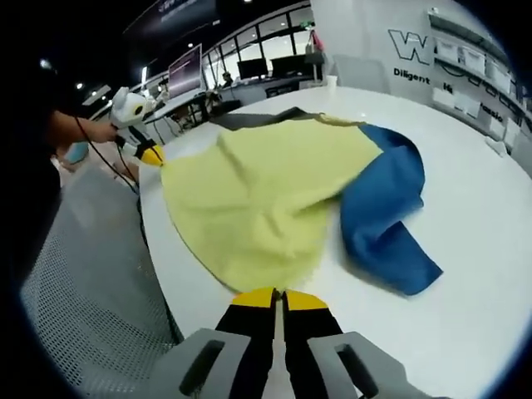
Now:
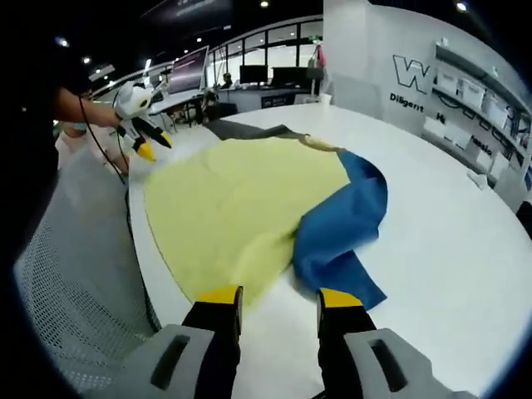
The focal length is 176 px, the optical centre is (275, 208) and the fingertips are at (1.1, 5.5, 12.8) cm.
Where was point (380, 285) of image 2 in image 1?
[434, 258]
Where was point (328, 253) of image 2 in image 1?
[378, 226]
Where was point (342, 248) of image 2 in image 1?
[391, 220]
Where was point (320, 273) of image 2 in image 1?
[373, 249]
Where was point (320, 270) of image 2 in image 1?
[373, 245]
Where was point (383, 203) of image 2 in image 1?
[420, 170]
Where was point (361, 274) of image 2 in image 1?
[413, 247]
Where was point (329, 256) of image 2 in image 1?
[379, 229]
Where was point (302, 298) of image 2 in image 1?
[355, 278]
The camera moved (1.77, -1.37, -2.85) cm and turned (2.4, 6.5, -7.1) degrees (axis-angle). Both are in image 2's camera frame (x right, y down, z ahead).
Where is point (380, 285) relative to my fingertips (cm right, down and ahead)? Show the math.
Same point in image 1: (434, 258)
Lens distortion: too large to triangulate
Depth by eye: about 15.6 cm
Right of the camera: about 11.6 cm
Down from the camera: about 8.6 cm
From the fingertips = (right, down, depth) - fingertips = (11.6, 8.6, 15.6) - (1.1, 5.5, 12.8) = (10.5, 3.1, 2.8) cm
Between the fingers? no
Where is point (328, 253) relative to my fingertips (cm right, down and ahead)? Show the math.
Same point in image 1: (378, 226)
Lens distortion: too large to triangulate
Depth by eye: about 16.8 cm
Right of the camera: about 5.4 cm
Down from the camera: about 4.6 cm
From the fingertips = (right, down, depth) - fingertips = (5.4, 4.6, 16.8) - (1.1, 5.5, 12.8) = (4.3, -0.9, 4.0) cm
Between the fingers? no
